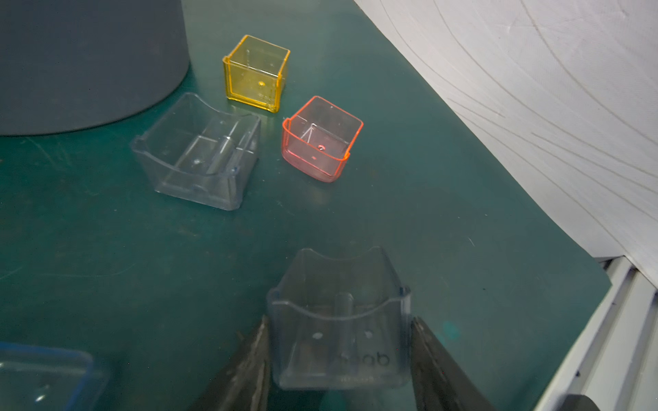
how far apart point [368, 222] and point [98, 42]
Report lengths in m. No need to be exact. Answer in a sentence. The vector from point [368, 222] to point [98, 42] has a length of 0.20m.
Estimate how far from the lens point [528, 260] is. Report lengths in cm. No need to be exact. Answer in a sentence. Seen from the camera, point [528, 260] lies at a depth of 23cm.
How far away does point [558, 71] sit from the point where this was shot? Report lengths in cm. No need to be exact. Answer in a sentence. Point [558, 71] has a depth from the camera of 26cm.
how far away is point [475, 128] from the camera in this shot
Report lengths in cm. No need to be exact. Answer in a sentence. From where the picture was taken, point [475, 128] is about 35cm away.
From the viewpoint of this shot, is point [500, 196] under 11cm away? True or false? false
